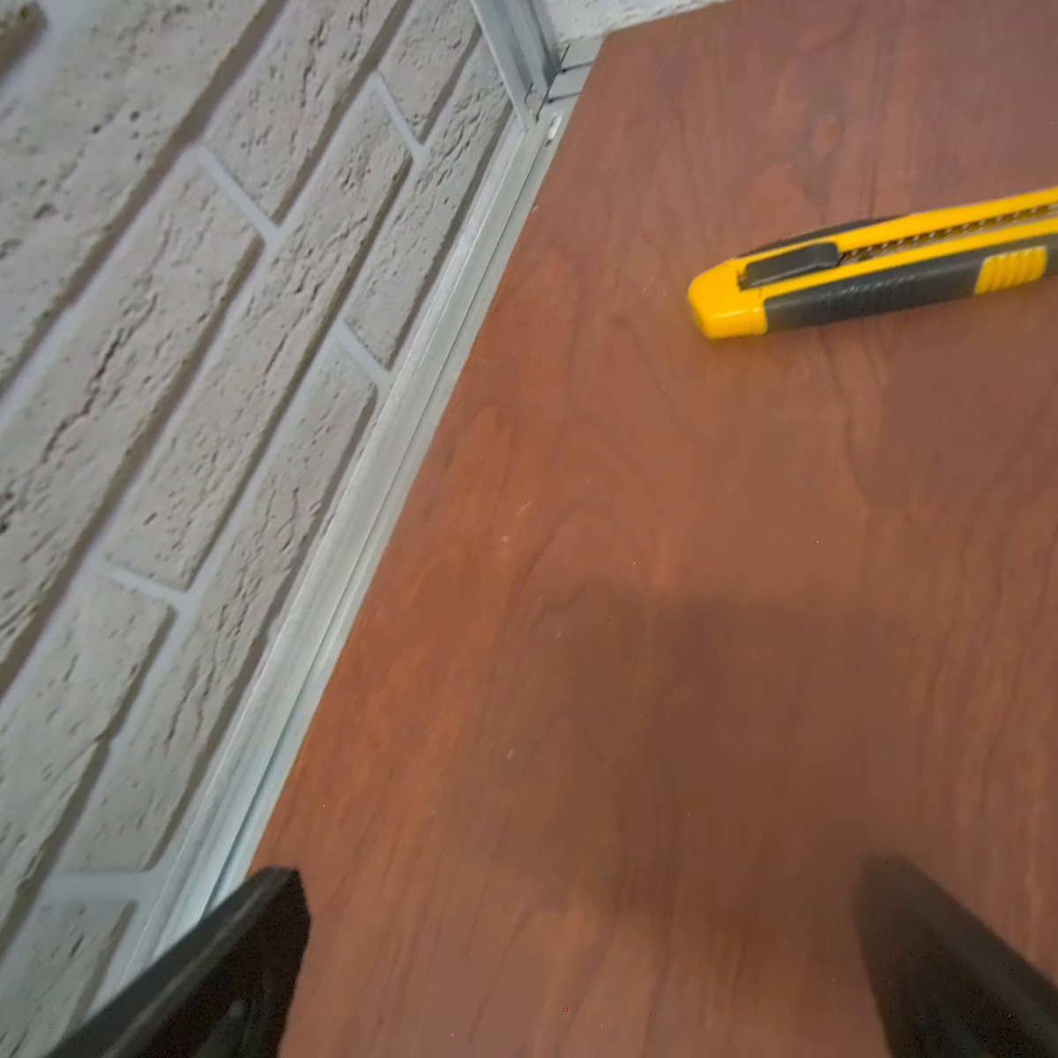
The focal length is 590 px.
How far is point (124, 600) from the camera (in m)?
0.237
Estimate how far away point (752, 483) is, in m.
0.217
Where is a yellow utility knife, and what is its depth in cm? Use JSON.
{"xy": [943, 255], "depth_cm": 20.7}
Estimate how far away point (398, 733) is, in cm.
23.1
